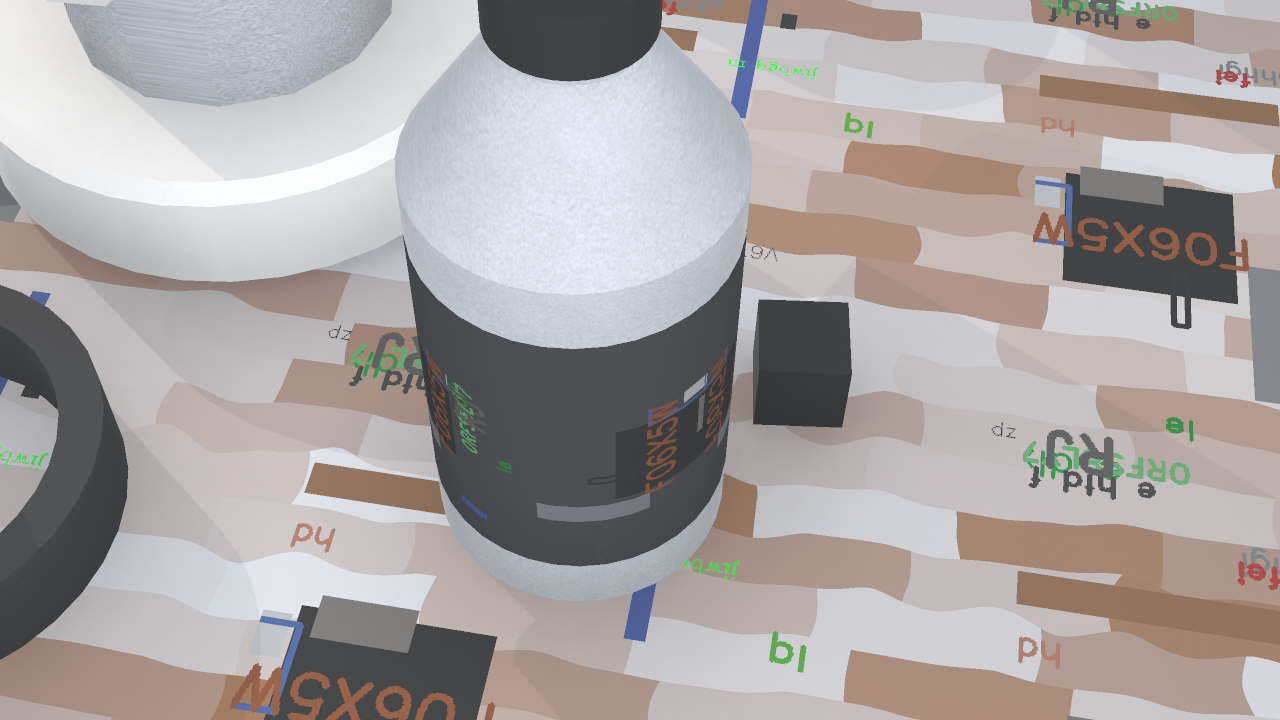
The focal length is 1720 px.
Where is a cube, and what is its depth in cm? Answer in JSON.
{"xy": [801, 363], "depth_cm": 38.4}
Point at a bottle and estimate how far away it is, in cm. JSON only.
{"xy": [576, 292], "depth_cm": 28.8}
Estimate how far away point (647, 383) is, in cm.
31.3
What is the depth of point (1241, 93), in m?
0.469
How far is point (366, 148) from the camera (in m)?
0.404
